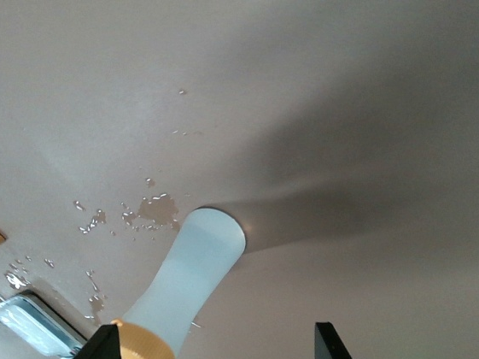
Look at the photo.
the sauce bottle @ (178, 291) forward offset from fingertips along the gripper's pointing direction:
9.9 cm
the sauce bottle @ (178, 291) left/right from fingers:
left by 3.8 cm
